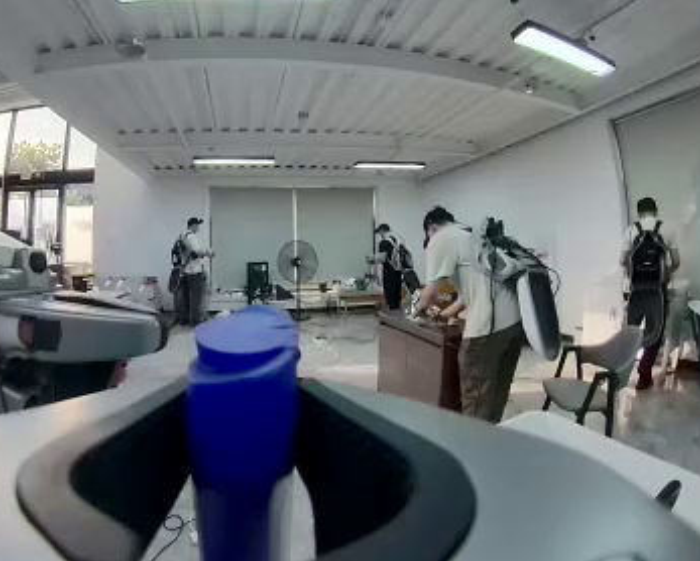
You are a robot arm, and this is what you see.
pixel x=515, y=138 camera range	4.17 m.
pixel x=134, y=146-pixel x=281, y=29 closer to camera	Pixel x=281, y=29.
lens-to-pixel x=509, y=281 distance	1.59 m.
